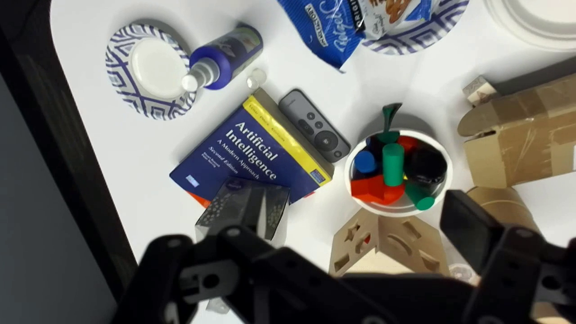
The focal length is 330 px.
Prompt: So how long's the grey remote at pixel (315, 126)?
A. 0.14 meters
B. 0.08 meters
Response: A

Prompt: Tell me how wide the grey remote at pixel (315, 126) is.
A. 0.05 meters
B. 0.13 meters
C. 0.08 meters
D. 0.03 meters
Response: A

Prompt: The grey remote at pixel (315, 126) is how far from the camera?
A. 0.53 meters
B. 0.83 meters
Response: A

